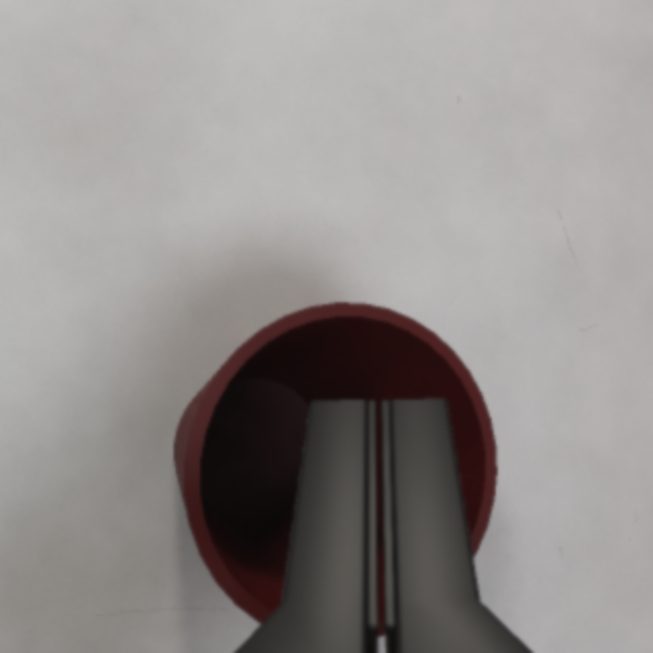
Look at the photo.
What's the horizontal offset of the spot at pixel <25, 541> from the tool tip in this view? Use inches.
3.9 inches to the left.
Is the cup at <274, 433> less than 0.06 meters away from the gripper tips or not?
No.
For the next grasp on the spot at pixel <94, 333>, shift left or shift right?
Left.
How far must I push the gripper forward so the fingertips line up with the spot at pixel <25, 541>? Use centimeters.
3.1 centimeters.
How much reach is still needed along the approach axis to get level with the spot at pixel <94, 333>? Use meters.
0.081 meters.
